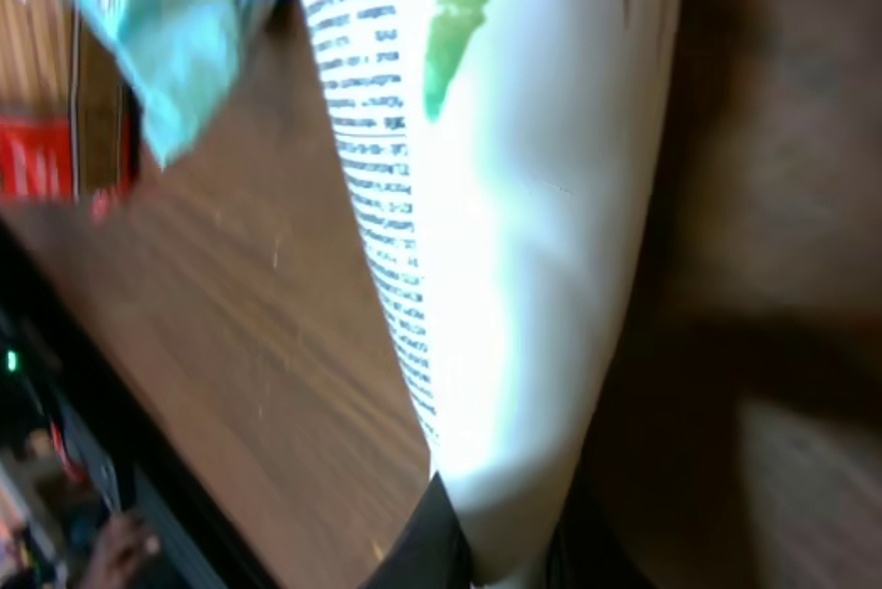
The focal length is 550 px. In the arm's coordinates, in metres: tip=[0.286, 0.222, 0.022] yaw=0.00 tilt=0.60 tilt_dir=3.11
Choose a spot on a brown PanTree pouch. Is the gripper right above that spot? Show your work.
Brown PanTree pouch: at (51, 99)
Where the gripper would land: (589, 397)
Offset right in the image ≈ -0.183 m
Offset up in the image ≈ 0.053 m
Image right, in the arm's axes = (cos(yaw), sin(yaw)) = (cos(0.00), sin(0.00)) = (1.000, 0.000)
Image up, in the arm's axes = (-sin(yaw), cos(yaw)) = (0.000, 1.000)
Move = offset right × image right + offset up × image up = -0.183 × (1.000, 0.000) + 0.053 × (0.000, 1.000) = (-0.183, 0.053) m
Target = tip + move = (0.286, 0.222) + (-0.183, 0.053) = (0.103, 0.275) m
Distance to move = √((-0.183)² + 0.053²) = 0.191 m
Lined up (within 0.02 m)? 0.191 ≥ 0.02, so no
